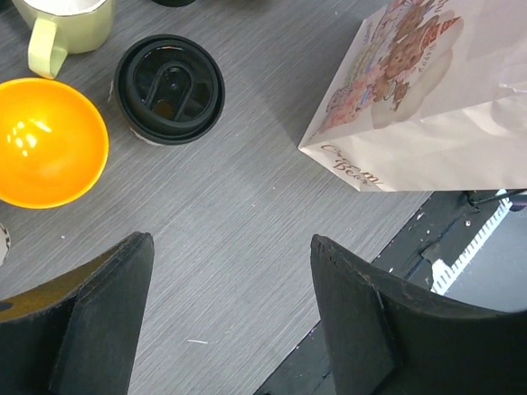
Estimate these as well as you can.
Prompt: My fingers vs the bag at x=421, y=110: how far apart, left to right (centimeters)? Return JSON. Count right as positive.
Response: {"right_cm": 14.7}

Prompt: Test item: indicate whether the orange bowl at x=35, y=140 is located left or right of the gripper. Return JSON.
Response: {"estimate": "left"}

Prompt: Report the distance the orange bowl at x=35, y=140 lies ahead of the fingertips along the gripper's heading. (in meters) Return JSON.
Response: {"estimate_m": 0.170}

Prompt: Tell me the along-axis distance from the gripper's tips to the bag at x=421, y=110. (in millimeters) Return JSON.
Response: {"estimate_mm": 143}

